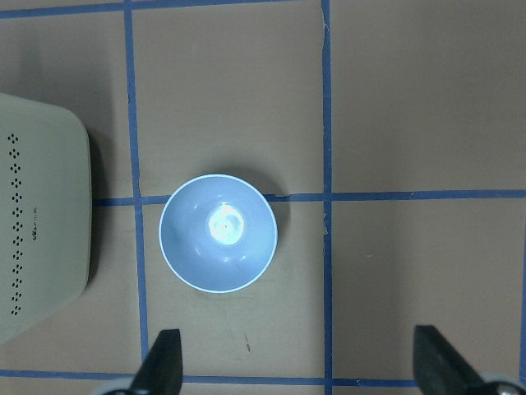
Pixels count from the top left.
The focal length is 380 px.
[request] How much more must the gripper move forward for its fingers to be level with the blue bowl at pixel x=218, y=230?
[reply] 31.8 centimeters along the approach axis.
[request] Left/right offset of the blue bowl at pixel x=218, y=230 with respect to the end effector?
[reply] From here, 7.4 centimeters left.
